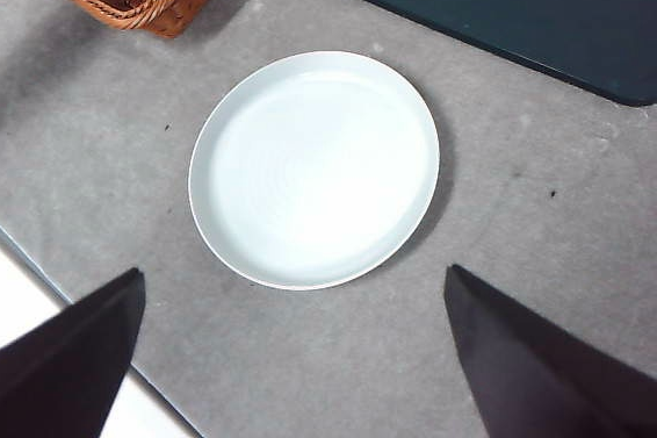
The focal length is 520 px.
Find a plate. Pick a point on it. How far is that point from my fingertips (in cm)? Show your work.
Where the fingertips would meet: pixel (298, 283), depth ≈ 12.3 cm
Plate: pixel (315, 170), depth ≈ 38.6 cm
Ahead = object depth − fingertip depth = 38.6 − 12.3 = 26.3 cm
Right of the fingertips ≈ 1.4 cm
Down from the fingertips ≈ -2.0 cm
Distance = √(ahead² + right² + down²) = √(26.3² + 1.4² + (-2.0)²) = 26.4 cm
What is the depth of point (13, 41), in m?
0.55
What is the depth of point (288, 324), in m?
0.35
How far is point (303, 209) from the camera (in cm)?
37.6
